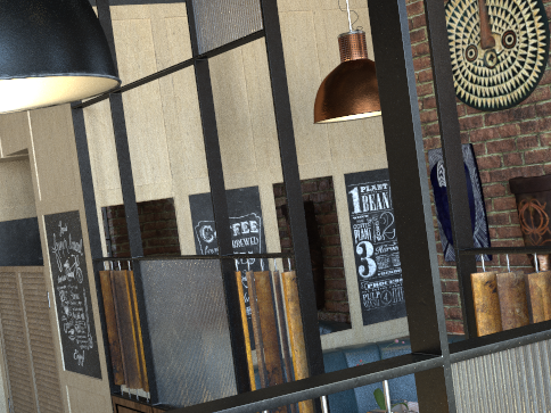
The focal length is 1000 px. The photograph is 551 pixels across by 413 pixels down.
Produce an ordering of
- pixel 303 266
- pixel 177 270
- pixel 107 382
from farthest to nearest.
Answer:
pixel 107 382 > pixel 177 270 > pixel 303 266

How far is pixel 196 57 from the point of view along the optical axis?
331 centimetres

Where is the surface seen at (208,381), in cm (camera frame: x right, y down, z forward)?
(-24, 63, 358)

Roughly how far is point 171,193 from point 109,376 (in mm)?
864

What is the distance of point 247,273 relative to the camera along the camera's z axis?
3.21m

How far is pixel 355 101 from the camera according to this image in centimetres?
375

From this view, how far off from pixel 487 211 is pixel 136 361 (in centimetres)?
181

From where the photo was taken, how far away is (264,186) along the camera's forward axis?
15.7 ft

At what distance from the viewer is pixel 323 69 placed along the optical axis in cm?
502

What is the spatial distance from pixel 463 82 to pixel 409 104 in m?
3.78

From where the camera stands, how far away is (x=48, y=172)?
4664 millimetres

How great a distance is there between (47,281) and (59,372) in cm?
46

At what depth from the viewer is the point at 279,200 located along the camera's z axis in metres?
4.85

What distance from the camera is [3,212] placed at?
18.8ft

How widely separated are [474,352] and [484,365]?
0.04 meters

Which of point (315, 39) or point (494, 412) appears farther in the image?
point (315, 39)

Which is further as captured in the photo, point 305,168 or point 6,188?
point 6,188

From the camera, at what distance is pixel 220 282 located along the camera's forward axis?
3419 millimetres

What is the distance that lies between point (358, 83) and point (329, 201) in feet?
4.30

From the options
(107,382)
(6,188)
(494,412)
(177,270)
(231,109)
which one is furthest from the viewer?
(6,188)

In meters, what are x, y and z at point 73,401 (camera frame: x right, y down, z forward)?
(-0.98, 0.95, 4.77)

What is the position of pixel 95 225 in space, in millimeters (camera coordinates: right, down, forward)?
(-786, 84, 4319)
